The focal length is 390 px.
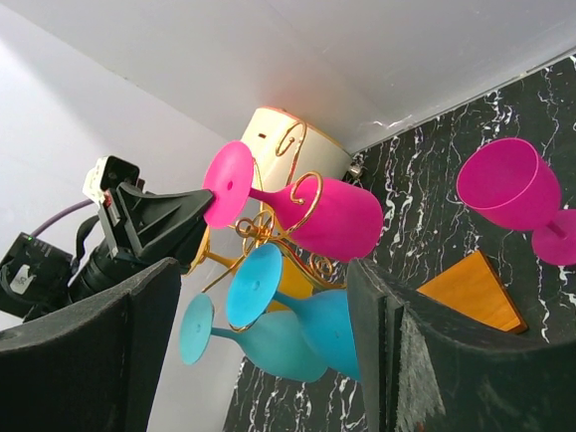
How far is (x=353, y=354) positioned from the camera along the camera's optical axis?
13.83 inches

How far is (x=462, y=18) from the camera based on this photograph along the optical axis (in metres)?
0.62

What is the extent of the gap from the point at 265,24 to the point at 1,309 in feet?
2.02

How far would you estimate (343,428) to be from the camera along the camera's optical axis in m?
0.61

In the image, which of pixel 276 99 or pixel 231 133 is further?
pixel 231 133

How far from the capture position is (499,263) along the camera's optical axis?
52.8cm

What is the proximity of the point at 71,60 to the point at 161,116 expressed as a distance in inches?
8.88

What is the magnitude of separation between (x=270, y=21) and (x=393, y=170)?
370mm

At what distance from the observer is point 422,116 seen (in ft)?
2.61

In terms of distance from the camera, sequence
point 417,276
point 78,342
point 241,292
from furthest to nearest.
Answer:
1. point 417,276
2. point 241,292
3. point 78,342

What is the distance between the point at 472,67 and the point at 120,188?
24.28 inches

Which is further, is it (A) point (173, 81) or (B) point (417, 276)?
(A) point (173, 81)

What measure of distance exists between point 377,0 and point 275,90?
302 mm

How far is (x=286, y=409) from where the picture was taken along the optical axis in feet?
2.41

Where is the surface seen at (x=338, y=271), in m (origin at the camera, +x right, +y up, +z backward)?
(0.102, -0.112, -0.792)

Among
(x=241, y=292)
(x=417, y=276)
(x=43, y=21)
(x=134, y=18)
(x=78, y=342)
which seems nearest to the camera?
(x=78, y=342)

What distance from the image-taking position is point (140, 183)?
0.45 m

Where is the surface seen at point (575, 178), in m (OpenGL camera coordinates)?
(0.367, 0.048, -0.499)

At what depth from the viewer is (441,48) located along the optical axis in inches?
26.34

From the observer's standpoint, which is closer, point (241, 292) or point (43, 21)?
point (241, 292)

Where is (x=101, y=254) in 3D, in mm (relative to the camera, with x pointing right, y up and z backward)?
(-179, -37, -372)

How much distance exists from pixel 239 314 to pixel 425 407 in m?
0.26

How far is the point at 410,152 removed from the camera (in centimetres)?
78.1
